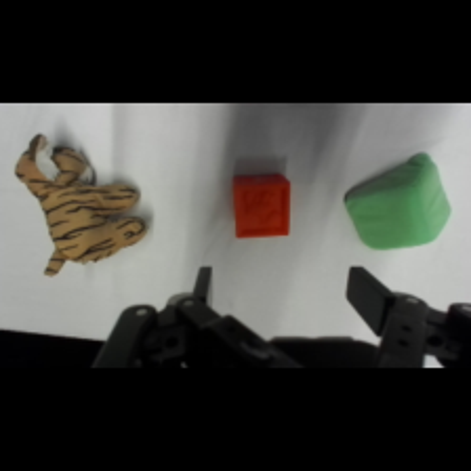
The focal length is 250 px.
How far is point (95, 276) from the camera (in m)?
0.354
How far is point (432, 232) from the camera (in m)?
0.270
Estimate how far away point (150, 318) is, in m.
0.098
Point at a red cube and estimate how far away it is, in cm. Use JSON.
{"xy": [261, 205], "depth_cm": 26.0}
